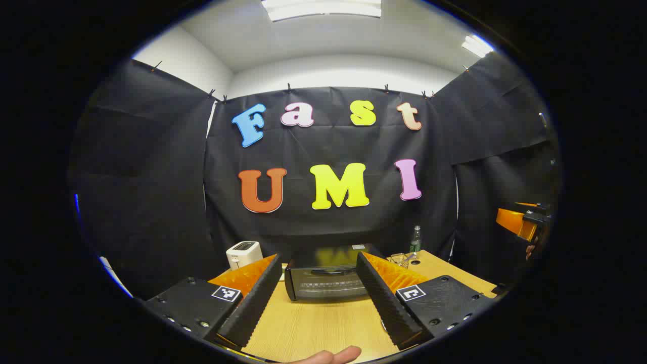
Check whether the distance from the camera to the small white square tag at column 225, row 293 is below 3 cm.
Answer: No
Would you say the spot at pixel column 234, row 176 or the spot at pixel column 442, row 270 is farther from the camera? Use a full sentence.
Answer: Of the spot at pixel column 234, row 176 and the spot at pixel column 442, row 270, the one with the larger depth is the spot at pixel column 234, row 176.
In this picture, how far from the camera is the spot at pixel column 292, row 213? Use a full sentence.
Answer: Measured from the camera, the spot at pixel column 292, row 213 is 86.9 cm away.
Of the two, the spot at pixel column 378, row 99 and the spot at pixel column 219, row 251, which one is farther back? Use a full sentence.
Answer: Of the two, the spot at pixel column 378, row 99 and the spot at pixel column 219, row 251, the farther is the spot at pixel column 378, row 99.
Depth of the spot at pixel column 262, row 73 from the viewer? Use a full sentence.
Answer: The spot at pixel column 262, row 73 has a depth from the camera of 109.0 cm.
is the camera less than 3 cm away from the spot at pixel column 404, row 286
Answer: No
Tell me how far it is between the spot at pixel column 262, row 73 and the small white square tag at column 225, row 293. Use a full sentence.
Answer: Going straight from the spot at pixel column 262, row 73 to the small white square tag at column 225, row 293 covers 172.3 cm.
